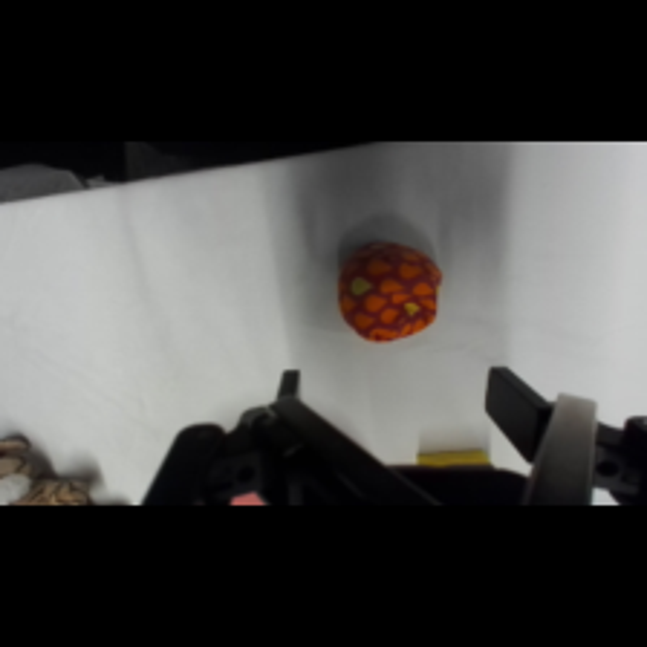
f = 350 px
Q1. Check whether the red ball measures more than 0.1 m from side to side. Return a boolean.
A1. False

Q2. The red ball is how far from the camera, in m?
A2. Close to 0.209 m.

